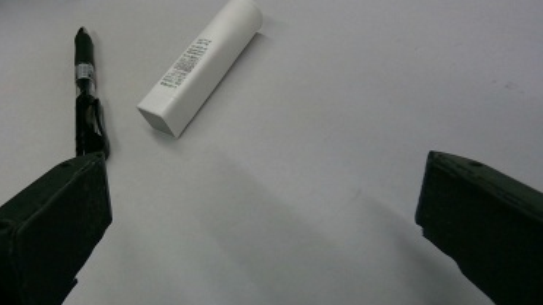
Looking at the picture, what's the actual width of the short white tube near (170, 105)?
2.3 cm
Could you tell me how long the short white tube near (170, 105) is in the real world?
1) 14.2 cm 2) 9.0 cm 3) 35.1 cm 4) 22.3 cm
2) 9.0 cm
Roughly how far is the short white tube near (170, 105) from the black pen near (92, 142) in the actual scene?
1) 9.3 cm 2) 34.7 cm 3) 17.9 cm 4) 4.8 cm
4) 4.8 cm
